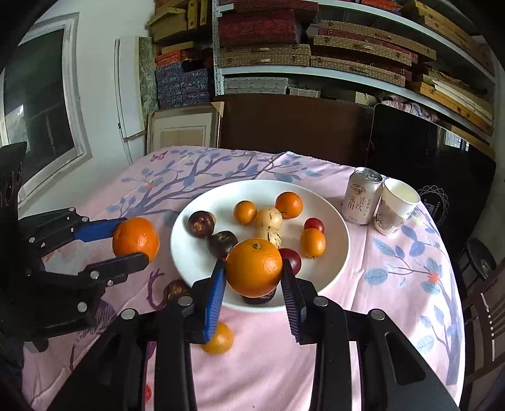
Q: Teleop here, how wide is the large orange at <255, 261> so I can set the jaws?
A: About 1.3 in.
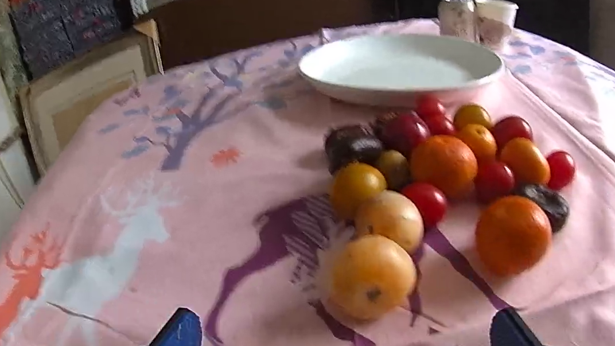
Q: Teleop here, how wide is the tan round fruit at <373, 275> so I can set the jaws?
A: About 1.6 in.
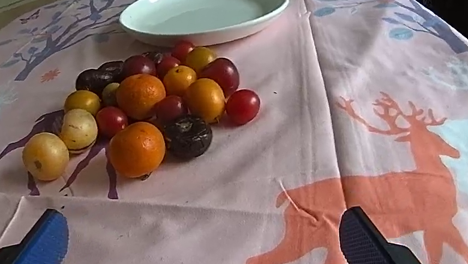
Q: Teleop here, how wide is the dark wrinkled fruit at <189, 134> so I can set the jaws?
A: About 1.5 in.
